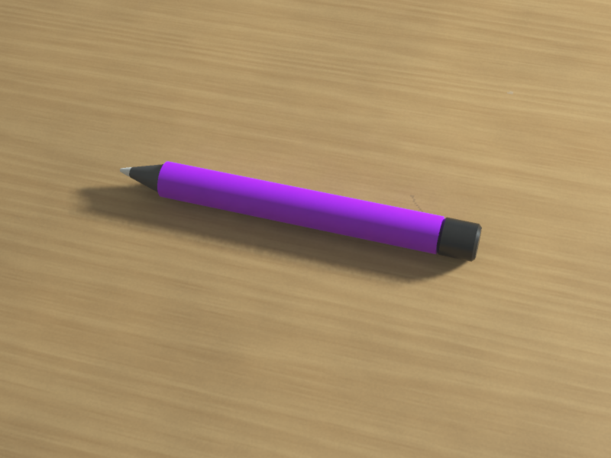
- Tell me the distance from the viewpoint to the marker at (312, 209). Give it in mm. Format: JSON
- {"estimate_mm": 311}
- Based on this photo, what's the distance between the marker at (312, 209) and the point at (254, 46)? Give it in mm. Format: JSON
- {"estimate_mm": 93}
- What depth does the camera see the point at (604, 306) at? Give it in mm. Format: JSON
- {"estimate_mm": 296}
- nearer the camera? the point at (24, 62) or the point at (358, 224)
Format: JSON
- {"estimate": "point at (358, 224)"}
